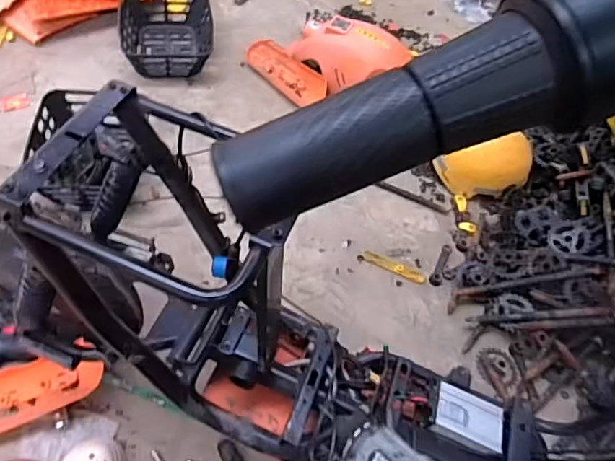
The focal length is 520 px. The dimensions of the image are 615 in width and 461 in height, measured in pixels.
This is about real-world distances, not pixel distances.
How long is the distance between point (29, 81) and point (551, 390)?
1.62m

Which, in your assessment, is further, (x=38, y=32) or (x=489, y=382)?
(x=38, y=32)

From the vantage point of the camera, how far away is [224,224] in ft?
2.58

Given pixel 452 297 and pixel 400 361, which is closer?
pixel 400 361

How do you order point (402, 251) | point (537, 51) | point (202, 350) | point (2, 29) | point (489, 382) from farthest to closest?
point (2, 29), point (402, 251), point (489, 382), point (202, 350), point (537, 51)

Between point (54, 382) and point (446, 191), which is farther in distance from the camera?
point (446, 191)

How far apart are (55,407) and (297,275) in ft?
1.92

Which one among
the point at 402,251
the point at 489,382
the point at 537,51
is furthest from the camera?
the point at 402,251

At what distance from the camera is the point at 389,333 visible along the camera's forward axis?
4.006ft

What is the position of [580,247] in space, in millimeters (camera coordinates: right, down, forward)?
(654, 35, 1350)

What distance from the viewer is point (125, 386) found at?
40.50 inches

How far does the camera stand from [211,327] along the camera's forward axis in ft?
2.69

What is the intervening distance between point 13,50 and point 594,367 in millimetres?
1838

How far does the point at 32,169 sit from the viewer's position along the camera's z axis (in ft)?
1.66

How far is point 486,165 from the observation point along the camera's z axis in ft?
4.81

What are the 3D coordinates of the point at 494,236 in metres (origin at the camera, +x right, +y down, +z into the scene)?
(0.472, 0.012, 1.403)

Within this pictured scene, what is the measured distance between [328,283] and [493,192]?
1.851 ft

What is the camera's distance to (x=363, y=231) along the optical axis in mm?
1376

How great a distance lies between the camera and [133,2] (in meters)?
1.63

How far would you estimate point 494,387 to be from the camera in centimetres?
122.1

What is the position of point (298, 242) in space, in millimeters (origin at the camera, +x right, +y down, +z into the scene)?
(-27, 28, 1304)

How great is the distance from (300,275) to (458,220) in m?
0.49

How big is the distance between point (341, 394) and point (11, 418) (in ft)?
2.06
